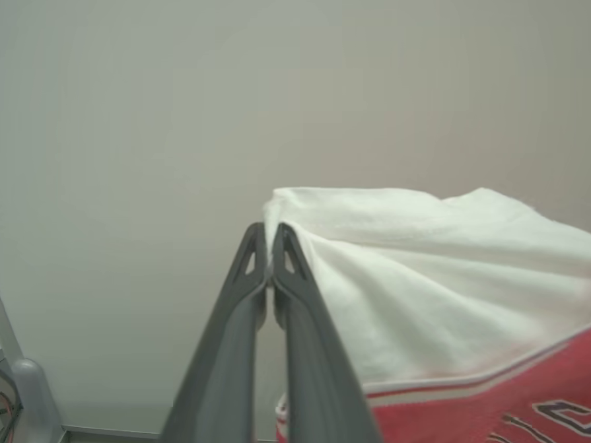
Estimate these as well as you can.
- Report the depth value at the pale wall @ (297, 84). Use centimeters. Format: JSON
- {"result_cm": 25.3}
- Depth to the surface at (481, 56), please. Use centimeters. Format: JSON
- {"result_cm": 25.4}
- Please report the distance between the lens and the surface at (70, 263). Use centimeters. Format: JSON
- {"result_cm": 31.9}
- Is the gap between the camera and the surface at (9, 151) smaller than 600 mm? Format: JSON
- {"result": true}
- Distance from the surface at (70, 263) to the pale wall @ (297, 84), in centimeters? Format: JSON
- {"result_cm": 29.6}
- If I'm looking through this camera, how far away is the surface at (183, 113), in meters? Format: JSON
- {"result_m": 0.256}
